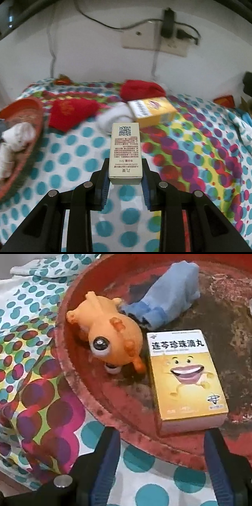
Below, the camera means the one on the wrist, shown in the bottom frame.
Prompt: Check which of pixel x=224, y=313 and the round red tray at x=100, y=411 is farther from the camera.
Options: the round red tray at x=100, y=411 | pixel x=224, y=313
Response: pixel x=224, y=313

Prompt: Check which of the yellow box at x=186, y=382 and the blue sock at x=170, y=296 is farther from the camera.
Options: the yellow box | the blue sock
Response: the blue sock

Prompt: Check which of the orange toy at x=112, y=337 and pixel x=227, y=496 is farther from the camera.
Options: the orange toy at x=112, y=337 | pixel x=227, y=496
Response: the orange toy at x=112, y=337

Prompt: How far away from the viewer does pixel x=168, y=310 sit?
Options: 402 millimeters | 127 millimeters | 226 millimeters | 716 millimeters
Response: 226 millimeters

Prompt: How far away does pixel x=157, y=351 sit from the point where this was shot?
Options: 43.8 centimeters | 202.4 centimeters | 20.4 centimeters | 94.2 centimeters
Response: 20.4 centimeters

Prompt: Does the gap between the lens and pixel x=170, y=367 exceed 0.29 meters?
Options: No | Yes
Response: No

